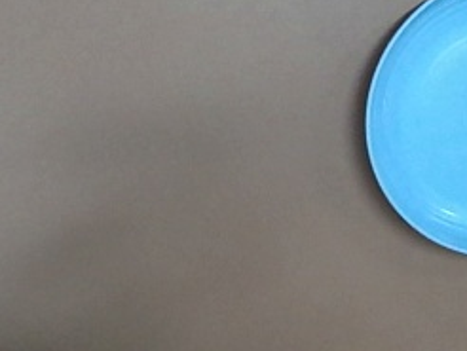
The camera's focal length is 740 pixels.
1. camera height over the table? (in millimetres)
514 millimeters
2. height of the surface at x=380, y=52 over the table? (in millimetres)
0 millimeters
